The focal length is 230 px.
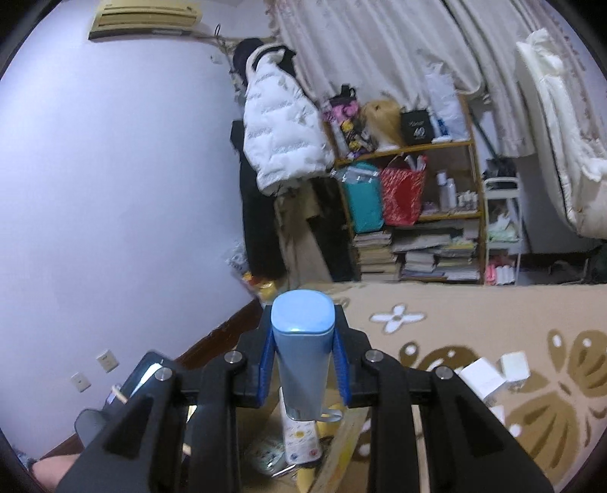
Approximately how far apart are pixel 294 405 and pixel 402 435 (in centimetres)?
9.8

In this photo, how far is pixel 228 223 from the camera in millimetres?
1277

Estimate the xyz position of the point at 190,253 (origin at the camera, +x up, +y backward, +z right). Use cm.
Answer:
(-1.4, -110.4, -58.2)

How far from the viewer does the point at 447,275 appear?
39.85 inches

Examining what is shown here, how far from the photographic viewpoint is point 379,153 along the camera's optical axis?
3.176 ft

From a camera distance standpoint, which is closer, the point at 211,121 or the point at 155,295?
the point at 155,295

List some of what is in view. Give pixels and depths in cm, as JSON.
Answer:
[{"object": "light blue tube-shaped bottle", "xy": [303, 352], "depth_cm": 9.6}, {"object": "phone", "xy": [140, 375], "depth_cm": 13.6}, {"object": "cluttered bookshelf", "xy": [413, 212], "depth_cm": 94.4}, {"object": "rug", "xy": [493, 322], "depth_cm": 31.2}]

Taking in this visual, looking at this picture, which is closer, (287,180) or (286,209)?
(287,180)

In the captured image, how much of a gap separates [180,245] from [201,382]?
116.0 centimetres

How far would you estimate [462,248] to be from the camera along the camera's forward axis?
3.094 feet

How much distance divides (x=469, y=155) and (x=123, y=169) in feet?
5.532

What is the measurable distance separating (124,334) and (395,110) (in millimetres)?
1640

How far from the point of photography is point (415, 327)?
1.259ft

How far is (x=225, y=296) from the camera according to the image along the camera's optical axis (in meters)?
1.272

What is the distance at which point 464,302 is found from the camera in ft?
1.304

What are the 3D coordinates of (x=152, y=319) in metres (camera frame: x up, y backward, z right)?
(-0.333, -0.927, -0.733)

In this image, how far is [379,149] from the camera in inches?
39.15

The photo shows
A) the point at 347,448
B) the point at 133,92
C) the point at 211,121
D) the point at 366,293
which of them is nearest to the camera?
the point at 347,448
